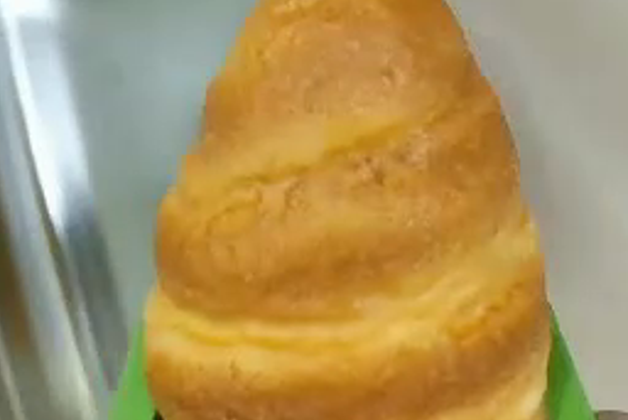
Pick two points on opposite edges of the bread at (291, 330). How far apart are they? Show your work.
Real size ≈ 5.1 cm
Edges: (142, 356), (546, 286)
Size in the image = √((546 − 142)² + (356 − 286)²) = 410 px
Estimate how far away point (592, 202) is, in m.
0.25
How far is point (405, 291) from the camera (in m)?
0.10
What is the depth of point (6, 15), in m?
0.24
